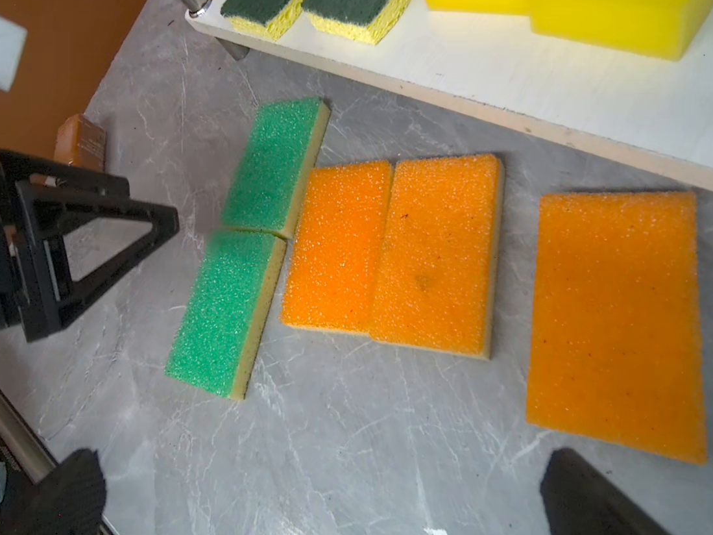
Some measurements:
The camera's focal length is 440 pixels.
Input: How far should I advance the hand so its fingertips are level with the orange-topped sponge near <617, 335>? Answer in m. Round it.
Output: approx. 0.10 metres
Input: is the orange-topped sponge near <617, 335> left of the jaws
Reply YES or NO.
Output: NO
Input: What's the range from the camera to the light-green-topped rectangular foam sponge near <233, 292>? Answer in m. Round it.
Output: approx. 0.34 metres
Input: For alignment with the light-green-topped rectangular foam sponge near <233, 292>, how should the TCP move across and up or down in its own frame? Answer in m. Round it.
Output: 0.07 metres to the left; 0.11 metres down
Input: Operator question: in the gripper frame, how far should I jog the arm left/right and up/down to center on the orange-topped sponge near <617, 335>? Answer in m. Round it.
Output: 0.14 metres to the right; 0.05 metres down
